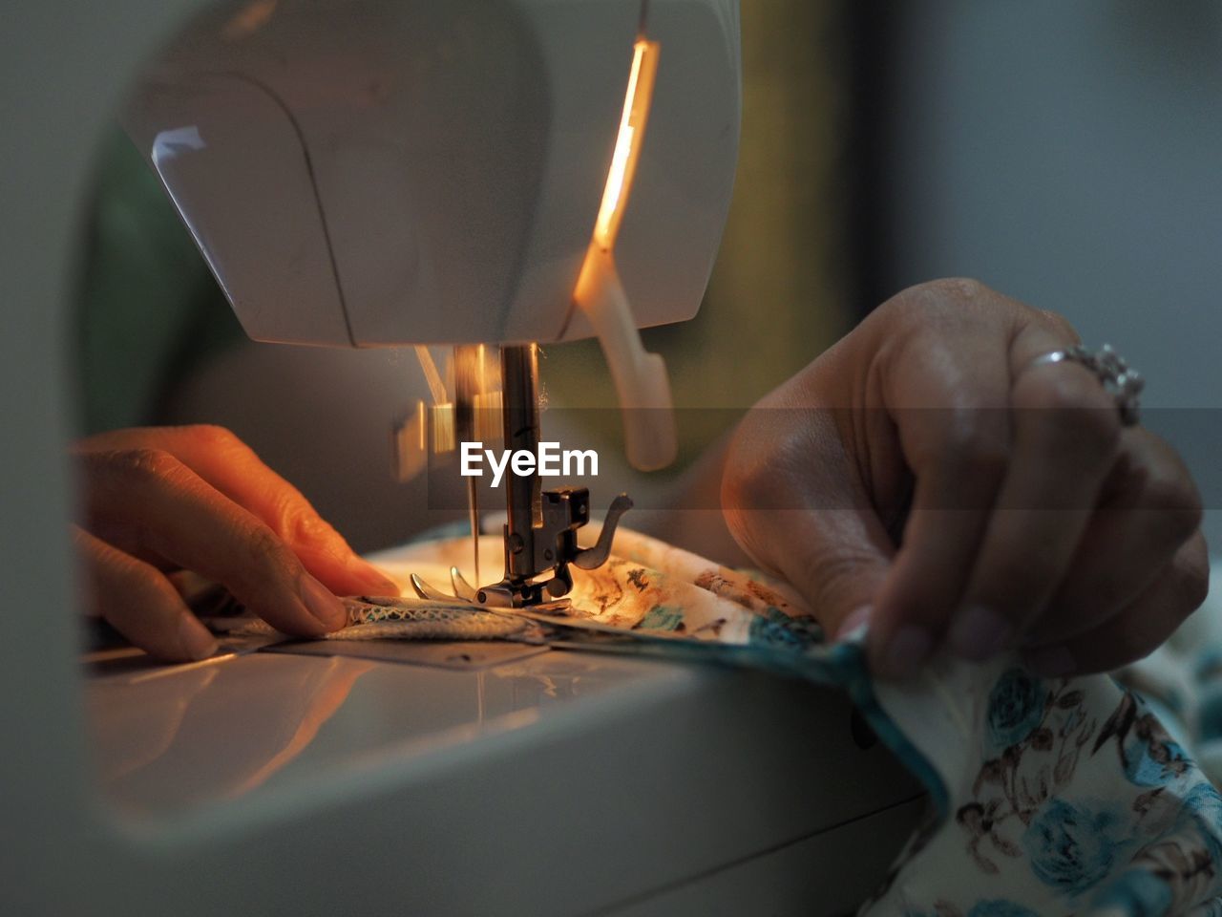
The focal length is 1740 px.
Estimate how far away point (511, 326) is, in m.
0.283
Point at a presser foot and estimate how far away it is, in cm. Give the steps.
Pixel: (548, 559)
Opposite edges: (423, 598), (631, 505)
Apparent size = √((631 - 423)² + (598 - 505)²) = 228 px
Actual size ≈ 4.0 cm
Depth = focal length × actual size / apparent size = 1740 × 4.0 / 228 = 30.5 cm
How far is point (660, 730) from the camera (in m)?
0.242
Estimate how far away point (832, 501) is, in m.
0.271
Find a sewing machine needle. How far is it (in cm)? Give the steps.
Pixel: (474, 523)
Opposite edges: (471, 479), (478, 587)
Apparent size = √((478 - 471)² + (587 - 479)²) = 108 px
Actual size ≈ 2.0 cm
Depth = focal length × actual size / apparent size = 1740 × 2.0 / 108 = 32.2 cm
